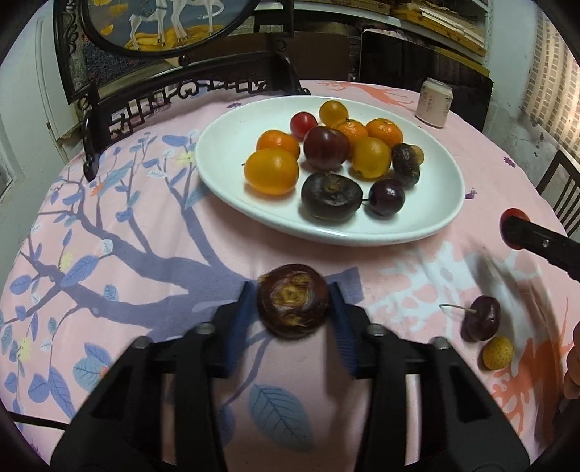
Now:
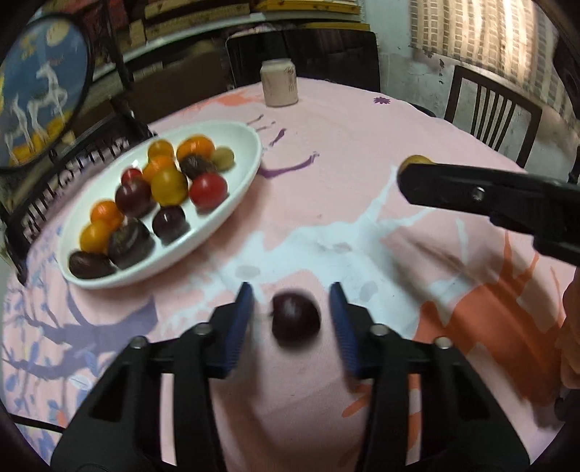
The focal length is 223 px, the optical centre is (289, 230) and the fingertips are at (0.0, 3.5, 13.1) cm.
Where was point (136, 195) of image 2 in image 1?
[339, 149]
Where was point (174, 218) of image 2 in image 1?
[400, 197]
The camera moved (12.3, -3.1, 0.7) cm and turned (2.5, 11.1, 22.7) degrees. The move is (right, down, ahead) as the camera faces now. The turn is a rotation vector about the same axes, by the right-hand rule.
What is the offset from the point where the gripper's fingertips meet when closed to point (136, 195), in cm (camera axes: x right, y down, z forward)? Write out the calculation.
In image 1: (339, 149)
Lens distortion: too large to triangulate
Estimated depth: about 17.1 cm
Right of the camera: about -14.4 cm
Down from the camera: about -3.2 cm
Offset = (right, down, depth) - fingertips = (-14.4, -3.2, 17.1) - (0.0, 3.5, 13.1) = (-14.4, -6.7, 4.0) cm
Between the fingers? no
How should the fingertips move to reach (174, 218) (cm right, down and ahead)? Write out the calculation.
In image 1: (400, 197)
Lens distortion: too large to triangulate
Estimated depth: about 15.2 cm
Right of the camera: about -8.7 cm
Down from the camera: about -0.9 cm
Offset = (right, down, depth) - fingertips = (-8.7, -0.9, 15.2) - (0.0, 3.5, 13.1) = (-8.7, -4.4, 2.1) cm
Between the fingers? no
